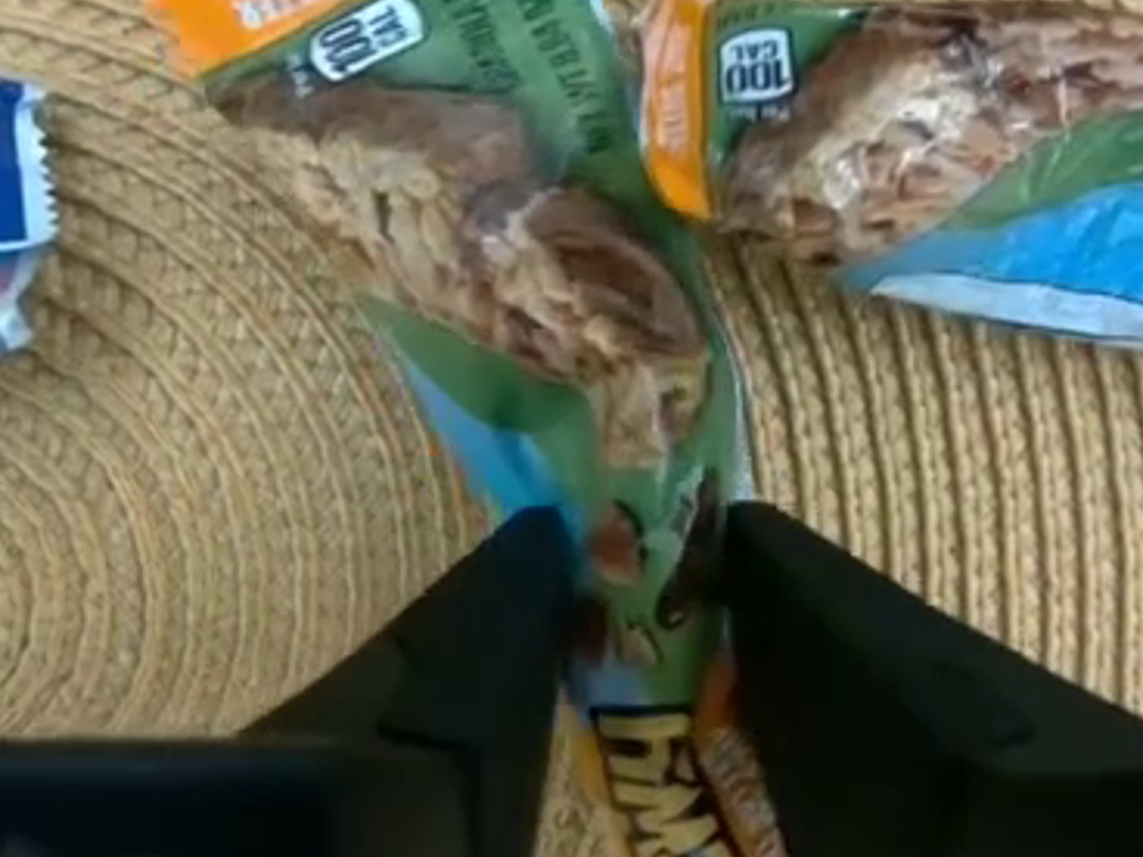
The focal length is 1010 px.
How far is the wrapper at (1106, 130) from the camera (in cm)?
10.3
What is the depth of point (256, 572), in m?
0.12
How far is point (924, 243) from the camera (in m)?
0.10
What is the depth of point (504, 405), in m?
0.10
